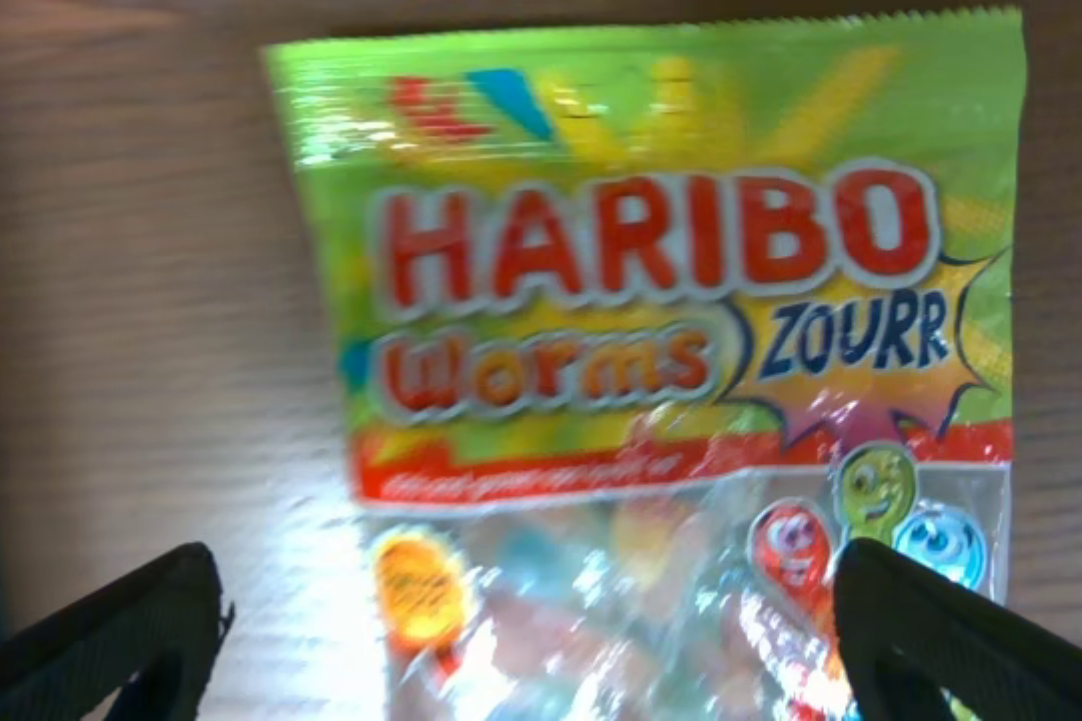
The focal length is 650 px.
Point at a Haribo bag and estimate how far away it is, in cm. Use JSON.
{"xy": [664, 223], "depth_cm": 12.6}
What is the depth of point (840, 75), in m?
0.13
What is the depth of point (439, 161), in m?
0.12
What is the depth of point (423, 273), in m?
0.13
